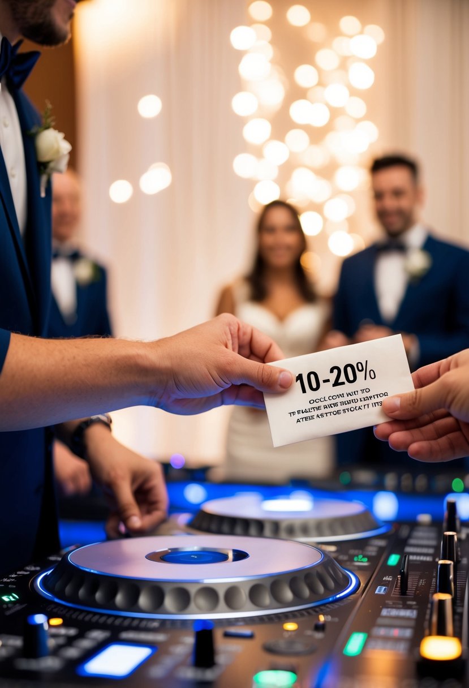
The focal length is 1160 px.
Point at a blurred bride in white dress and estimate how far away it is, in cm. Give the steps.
Location: (295, 336)
Edge pixels: (272, 481), (278, 200)
Apparent span = sqrt((278 - 272)^2 + (481 - 200)^2) = 281 px
Actual span ≈ 75.7 cm
Depth = focal length * actual span / apparent span = 1160 * 75.7 / 281 = 312.5 cm
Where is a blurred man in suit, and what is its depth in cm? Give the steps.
Location: (73, 322)
Edge pixels: (70, 168), (76, 515)
Apparent span = sqrt((76 - 70)^2 + (515 - 168)^2) = 347 px
Actual span ≈ 90.9 cm
Depth = focal length * actual span / apparent span = 1160 * 90.9 / 347 = 303.9 cm
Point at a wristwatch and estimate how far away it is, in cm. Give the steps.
Location: (80, 433)
Edge pixels: (72, 450), (104, 413)
Apparent span = sqrt((104 - 72)^2 + (450 - 413)^2) = 49 px
Actual span ≈ 5.3 cm
Depth = focal length * actual span / apparent span = 1160 * 5.3 / 49 = 125.5 cm
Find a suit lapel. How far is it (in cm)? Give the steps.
Location: (37, 217)
Edge pixels: (20, 91), (42, 333)
Apparent span = sqrt((42 - 20)^2 + (333 - 91)^2) = 243 px
Actual span ≈ 25.6 cm
Depth = focal length * actual span / apparent span = 1160 * 25.6 / 243 = 122.2 cm
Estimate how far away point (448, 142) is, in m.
4.089
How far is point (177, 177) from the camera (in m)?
4.197
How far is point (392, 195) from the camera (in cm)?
287.9
